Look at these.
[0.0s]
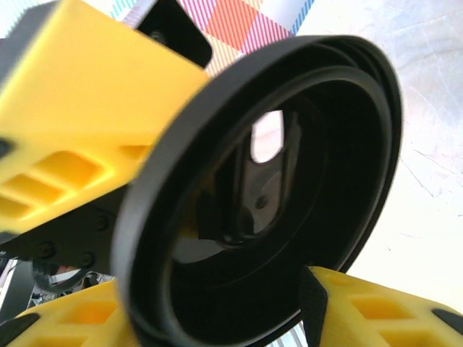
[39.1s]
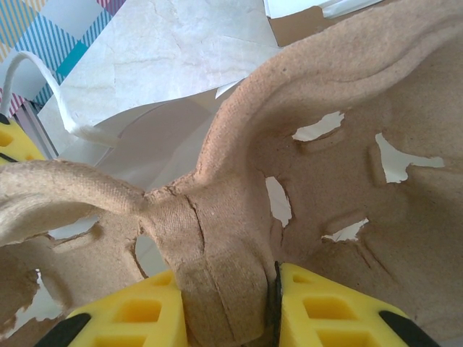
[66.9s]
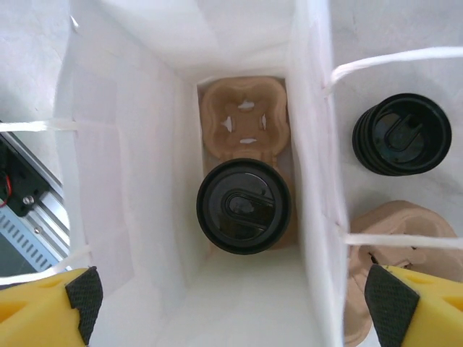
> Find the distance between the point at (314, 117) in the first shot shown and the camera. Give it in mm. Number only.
89
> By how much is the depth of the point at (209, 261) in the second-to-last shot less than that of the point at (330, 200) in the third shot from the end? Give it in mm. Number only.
38
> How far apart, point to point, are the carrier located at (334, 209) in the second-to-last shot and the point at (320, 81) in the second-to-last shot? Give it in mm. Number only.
62
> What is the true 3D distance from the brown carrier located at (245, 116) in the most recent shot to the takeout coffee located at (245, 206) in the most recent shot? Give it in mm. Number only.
167
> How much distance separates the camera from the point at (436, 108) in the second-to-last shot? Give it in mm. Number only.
91
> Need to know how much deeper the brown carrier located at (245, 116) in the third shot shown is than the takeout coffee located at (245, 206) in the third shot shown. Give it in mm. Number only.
129
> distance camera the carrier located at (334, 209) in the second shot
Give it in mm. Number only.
112
